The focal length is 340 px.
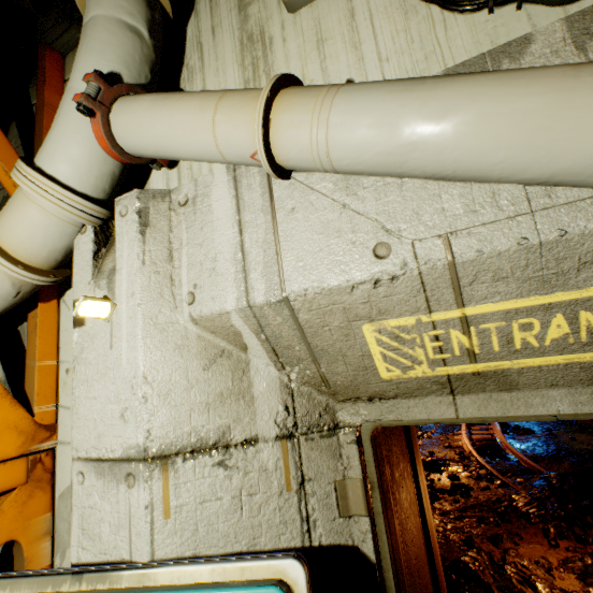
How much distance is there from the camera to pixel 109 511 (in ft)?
6.11

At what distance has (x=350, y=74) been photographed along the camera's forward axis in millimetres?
2040

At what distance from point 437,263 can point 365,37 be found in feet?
5.03

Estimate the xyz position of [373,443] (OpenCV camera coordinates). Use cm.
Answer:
(46, 89, 214)

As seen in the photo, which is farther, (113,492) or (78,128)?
(78,128)

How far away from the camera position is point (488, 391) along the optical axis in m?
1.77

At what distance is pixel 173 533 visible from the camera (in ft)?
5.80

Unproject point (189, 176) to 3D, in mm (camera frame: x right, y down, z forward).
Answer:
(-799, -891, 2498)

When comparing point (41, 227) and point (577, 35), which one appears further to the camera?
point (41, 227)

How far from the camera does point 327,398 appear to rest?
2083 millimetres

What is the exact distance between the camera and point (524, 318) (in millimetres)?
1502

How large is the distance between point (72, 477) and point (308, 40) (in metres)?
3.09

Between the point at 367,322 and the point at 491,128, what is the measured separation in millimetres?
926

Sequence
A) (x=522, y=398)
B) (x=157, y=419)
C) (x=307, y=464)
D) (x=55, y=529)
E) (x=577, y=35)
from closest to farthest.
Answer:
(x=577, y=35)
(x=522, y=398)
(x=157, y=419)
(x=307, y=464)
(x=55, y=529)

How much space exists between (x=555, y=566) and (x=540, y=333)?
449cm

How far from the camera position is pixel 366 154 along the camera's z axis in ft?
4.50

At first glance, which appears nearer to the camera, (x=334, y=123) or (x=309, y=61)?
(x=334, y=123)

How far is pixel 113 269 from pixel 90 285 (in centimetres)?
20

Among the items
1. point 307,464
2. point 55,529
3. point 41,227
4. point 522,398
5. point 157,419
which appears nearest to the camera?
point 522,398

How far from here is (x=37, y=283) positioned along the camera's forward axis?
2.25 metres

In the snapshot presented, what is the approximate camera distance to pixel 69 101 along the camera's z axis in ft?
6.72

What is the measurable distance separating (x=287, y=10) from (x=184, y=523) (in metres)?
3.18

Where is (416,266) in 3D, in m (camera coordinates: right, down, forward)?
(0.50, -0.13, 1.47)
